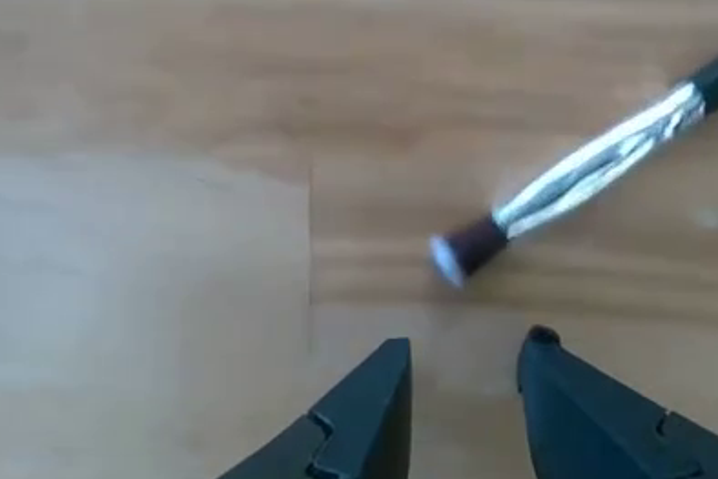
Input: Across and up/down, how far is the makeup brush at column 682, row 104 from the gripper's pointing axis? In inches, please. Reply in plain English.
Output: Move 1.4 inches right and 1.8 inches up.
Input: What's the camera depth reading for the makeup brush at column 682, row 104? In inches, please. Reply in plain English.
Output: 4.2 inches.
